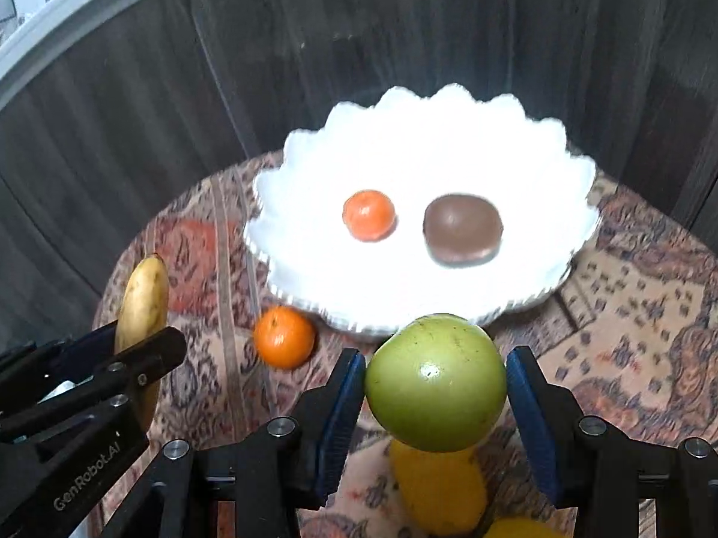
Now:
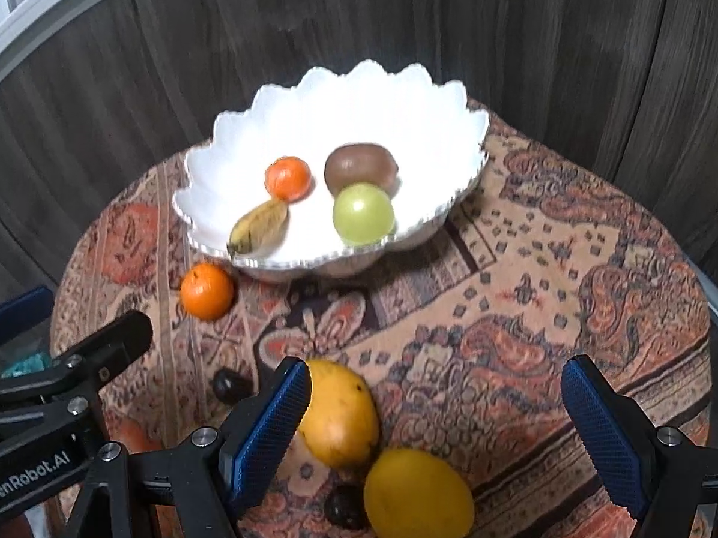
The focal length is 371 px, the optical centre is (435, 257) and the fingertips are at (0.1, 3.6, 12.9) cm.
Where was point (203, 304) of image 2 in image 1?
[282, 354]
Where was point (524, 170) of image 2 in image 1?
[617, 220]
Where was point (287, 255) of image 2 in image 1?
[375, 303]
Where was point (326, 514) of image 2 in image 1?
out of view
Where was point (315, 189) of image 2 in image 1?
[397, 228]
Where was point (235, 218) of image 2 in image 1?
[310, 256]
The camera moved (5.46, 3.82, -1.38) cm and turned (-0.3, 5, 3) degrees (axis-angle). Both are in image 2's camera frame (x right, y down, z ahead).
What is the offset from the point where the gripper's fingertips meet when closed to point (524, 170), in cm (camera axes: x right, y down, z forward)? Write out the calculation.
In image 1: (617, 220)
Lens distortion: too large to triangulate
Depth by eye ~ 34.3 cm
Right of the camera ~ 8.6 cm
Down from the camera ~ -8.4 cm
Offset = (right, down, depth) - fingertips = (8.6, -8.4, 34.3) - (0.1, 3.6, 12.9) = (8.5, -12.0, 21.4) cm
If I closed now, would that point be between the fingertips? no
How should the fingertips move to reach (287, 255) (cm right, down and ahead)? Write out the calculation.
In image 1: (375, 303)
Lens distortion: too large to triangulate
Depth by eye ~ 29.2 cm
Right of the camera ~ -12.3 cm
Down from the camera ~ -0.2 cm
Offset = (right, down, depth) - fingertips = (-12.3, -0.2, 29.2) - (0.1, 3.6, 12.9) = (-12.4, -3.8, 16.3) cm
If I closed now, would that point be between the fingertips? no
